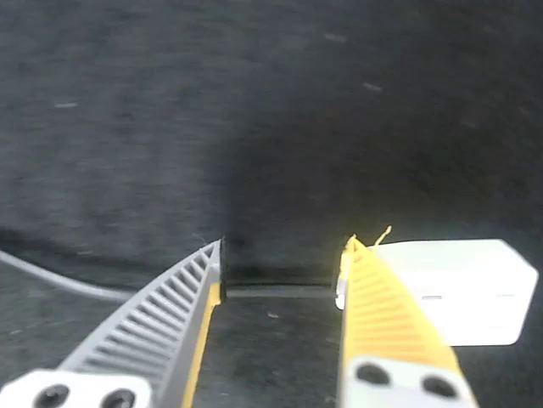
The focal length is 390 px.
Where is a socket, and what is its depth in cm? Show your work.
Pixel: (458, 290)
Edge pixels: (457, 241), (460, 345)
Span in the image = √((460 − 457)² + (345 − 241)²) = 104 px
Physical span ≈ 3.2 cm
Distance from the camera = focal length × physical span / span in the image = 390 × 3.2 / 104 = 12.0 cm
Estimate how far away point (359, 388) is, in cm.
6.8
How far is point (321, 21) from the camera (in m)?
0.10
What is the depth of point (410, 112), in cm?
11.2
